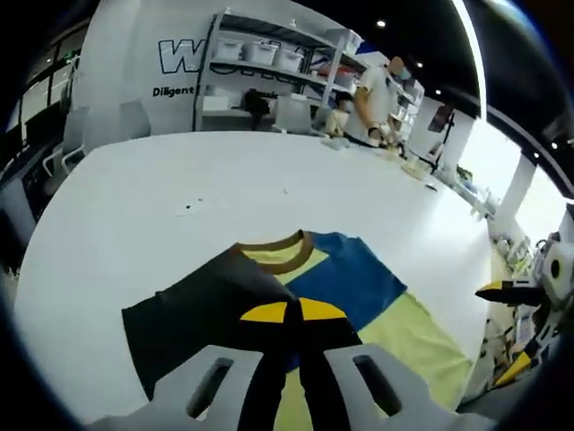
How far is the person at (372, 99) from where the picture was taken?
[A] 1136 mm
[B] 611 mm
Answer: [A]
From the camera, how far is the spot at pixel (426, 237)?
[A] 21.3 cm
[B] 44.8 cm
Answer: [B]
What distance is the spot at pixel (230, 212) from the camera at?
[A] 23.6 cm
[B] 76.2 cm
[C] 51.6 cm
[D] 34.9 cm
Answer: [D]
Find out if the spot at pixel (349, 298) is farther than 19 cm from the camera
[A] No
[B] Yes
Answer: [B]
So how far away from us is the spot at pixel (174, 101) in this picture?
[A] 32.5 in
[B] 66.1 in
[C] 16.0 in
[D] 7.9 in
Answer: [B]
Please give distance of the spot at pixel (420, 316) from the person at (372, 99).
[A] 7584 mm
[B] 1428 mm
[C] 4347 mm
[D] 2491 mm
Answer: [B]
